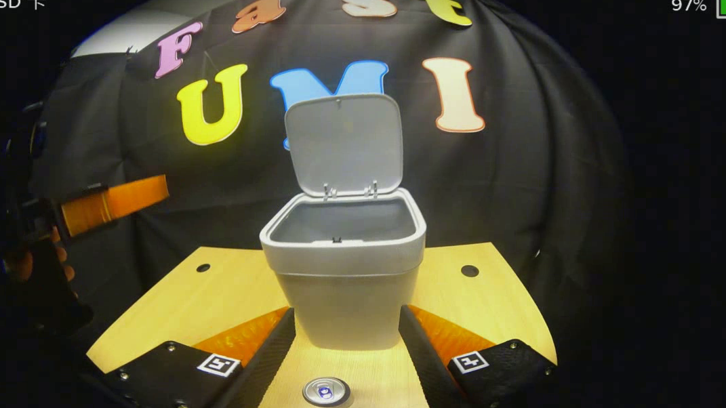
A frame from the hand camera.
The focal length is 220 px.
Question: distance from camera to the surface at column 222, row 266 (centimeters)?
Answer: 55.1cm

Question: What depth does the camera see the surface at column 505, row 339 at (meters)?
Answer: 0.271m

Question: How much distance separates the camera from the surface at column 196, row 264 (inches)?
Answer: 21.3in

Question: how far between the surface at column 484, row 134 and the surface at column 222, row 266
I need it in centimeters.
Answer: 94.5cm

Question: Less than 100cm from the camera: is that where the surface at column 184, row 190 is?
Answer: yes

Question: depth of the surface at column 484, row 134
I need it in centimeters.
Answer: 57.4cm

